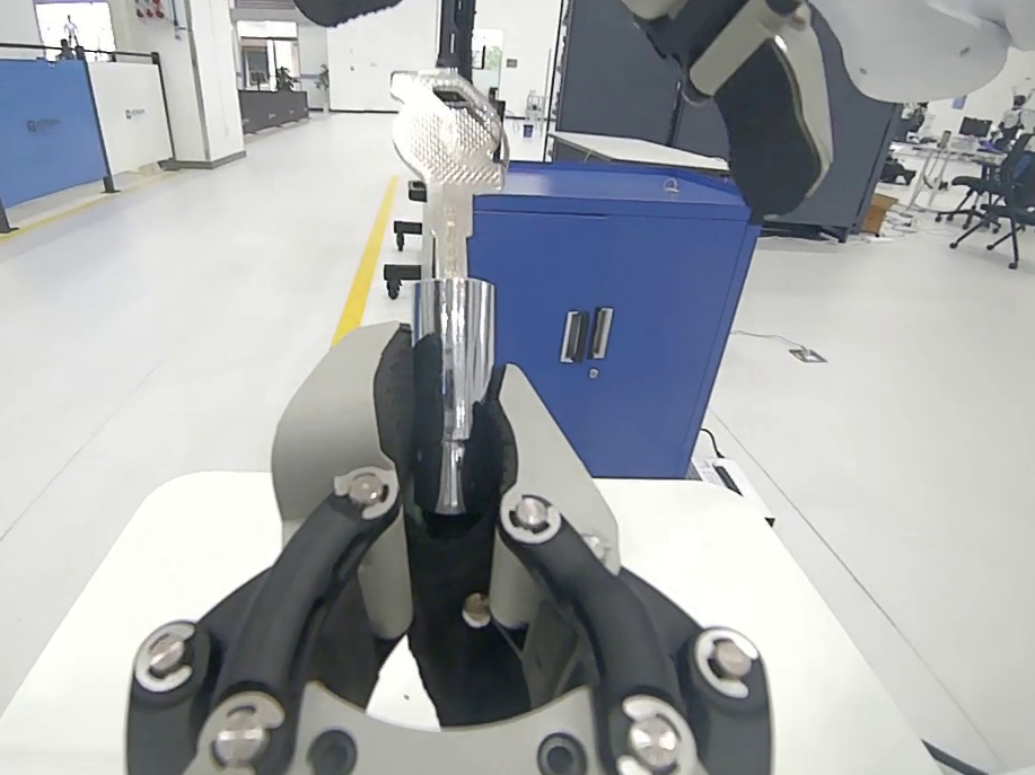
Set the gripper width for the chrome cylinder: how wide is it? (in mm) Digits only.
Answer: 14
real length of the chrome cylinder? (in mm) Digits only.
Answer: 50
If I'm looking through this camera, how far away is the chrome cylinder? (in mm) Digits only.
Answer: 117
